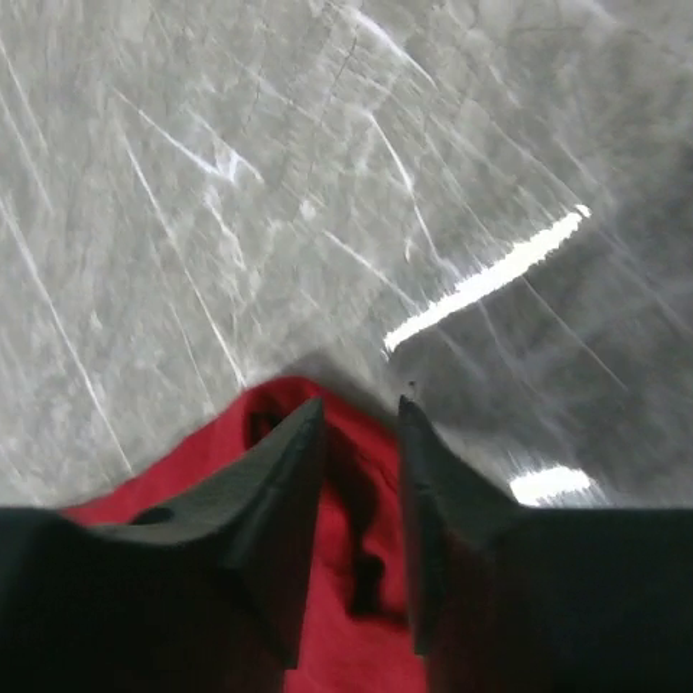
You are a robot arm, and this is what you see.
The red cloth seen at x=357, y=648 sits 10.1 cm from the gripper's fingertips.
